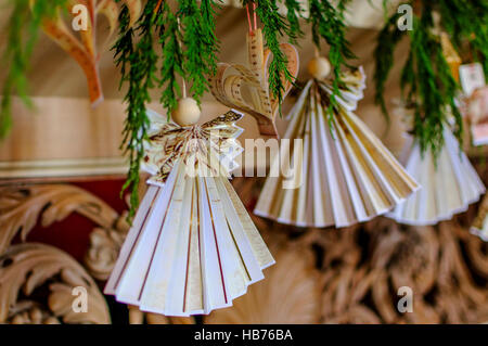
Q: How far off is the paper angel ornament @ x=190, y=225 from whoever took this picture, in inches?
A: 11.7 in.
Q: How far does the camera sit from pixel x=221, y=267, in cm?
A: 29.6 cm.
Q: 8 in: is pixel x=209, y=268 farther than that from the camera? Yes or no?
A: Yes.
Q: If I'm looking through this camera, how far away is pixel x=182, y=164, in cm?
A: 30.2 cm.
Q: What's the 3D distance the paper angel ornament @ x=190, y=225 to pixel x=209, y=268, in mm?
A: 26 mm.
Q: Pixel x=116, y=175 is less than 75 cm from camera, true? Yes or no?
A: Yes.
